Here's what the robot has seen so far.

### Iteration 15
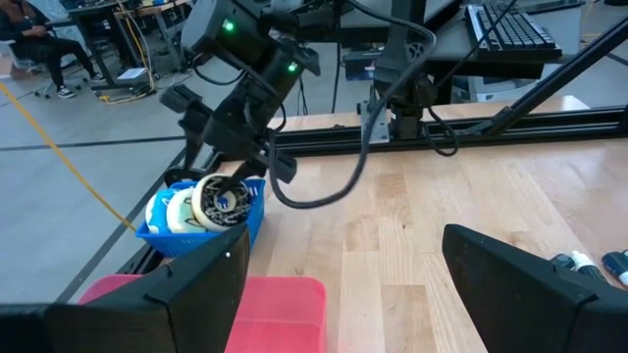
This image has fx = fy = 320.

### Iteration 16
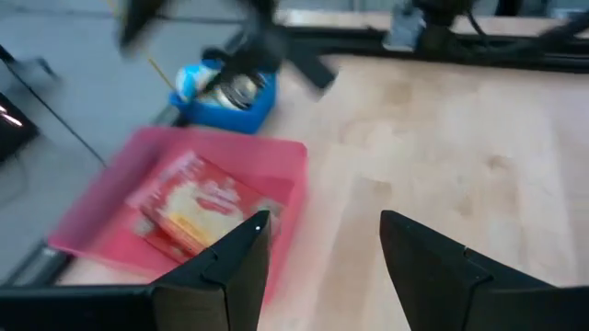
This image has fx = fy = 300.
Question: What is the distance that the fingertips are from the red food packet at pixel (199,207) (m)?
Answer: 0.268 m

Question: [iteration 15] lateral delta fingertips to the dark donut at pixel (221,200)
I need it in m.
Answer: left 0.139 m

